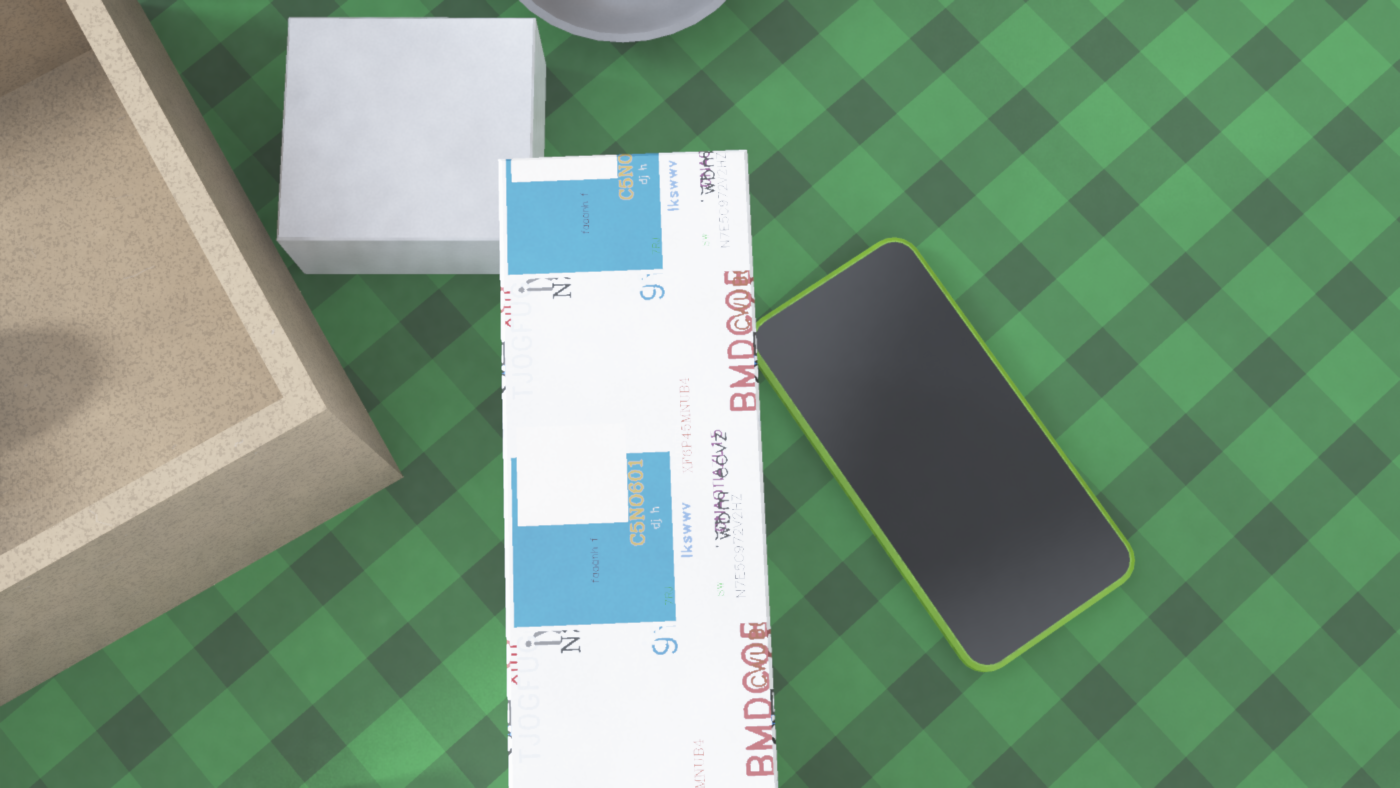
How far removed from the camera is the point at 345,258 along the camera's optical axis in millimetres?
561

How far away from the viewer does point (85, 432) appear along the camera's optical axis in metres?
0.566

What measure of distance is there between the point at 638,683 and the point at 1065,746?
0.240 meters

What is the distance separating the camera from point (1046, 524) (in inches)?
21.84

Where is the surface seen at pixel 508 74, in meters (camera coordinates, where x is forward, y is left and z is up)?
(0.551, 0.063, 0.106)

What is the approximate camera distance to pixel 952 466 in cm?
55.9

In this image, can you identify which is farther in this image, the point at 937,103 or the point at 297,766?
the point at 937,103

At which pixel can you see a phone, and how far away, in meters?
(941,454), 0.559 meters

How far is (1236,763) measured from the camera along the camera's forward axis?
0.547 metres

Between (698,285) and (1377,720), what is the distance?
1.031 feet

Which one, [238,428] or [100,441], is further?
[100,441]

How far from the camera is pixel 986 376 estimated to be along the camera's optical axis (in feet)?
1.853

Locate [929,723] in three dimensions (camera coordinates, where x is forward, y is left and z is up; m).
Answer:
(0.550, -0.076, -0.109)

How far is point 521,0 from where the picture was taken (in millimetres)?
578

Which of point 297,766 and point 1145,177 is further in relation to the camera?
point 1145,177

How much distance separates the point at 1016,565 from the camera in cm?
55.2

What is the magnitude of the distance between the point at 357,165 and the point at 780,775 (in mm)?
243

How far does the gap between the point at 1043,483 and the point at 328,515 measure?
240 mm
